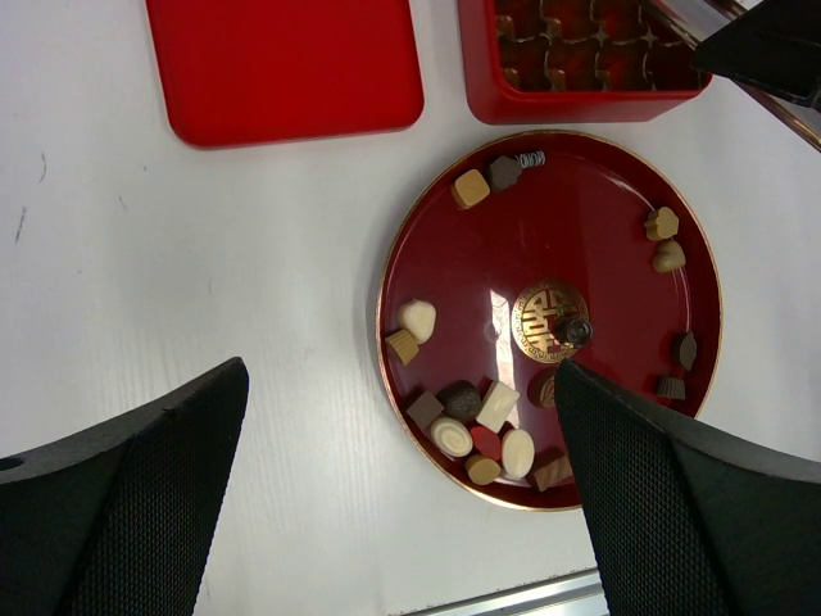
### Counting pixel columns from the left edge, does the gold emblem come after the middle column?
yes

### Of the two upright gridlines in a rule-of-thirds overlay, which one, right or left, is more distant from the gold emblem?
left

